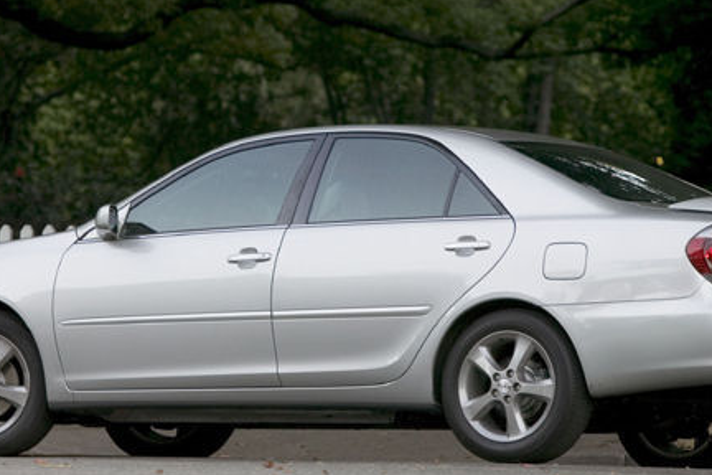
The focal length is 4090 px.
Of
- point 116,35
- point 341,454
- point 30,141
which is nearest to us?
point 341,454

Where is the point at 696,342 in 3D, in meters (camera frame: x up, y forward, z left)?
(-0.43, 16.96, -1.41)

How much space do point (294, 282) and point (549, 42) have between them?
175 ft

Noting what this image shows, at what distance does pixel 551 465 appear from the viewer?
1879 cm

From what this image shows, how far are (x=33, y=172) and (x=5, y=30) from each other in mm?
23162

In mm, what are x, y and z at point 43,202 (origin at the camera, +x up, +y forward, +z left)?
(388, 44872, 3424)

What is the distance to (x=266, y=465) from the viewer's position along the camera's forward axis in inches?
731

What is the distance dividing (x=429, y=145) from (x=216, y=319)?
1.30 metres

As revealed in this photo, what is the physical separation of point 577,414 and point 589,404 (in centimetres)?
9

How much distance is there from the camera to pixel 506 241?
58.9 ft

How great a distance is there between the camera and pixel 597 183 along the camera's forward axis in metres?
18.5

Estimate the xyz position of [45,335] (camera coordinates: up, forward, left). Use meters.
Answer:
(-0.48, 19.94, 1.51)

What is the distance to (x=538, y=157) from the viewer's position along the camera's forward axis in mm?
18725

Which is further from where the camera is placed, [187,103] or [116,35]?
[187,103]

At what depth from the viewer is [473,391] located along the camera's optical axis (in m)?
18.0

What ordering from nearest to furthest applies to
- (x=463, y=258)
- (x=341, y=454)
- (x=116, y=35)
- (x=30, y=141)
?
(x=463, y=258), (x=341, y=454), (x=116, y=35), (x=30, y=141)

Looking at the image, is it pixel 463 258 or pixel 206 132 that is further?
pixel 206 132

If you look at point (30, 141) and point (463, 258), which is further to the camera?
point (30, 141)

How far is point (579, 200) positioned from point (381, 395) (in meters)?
1.33

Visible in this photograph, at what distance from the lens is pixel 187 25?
208 feet

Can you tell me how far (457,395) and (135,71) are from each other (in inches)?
2367

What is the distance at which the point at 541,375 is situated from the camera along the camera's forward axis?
17.8 meters

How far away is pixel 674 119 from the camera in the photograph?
4682 cm
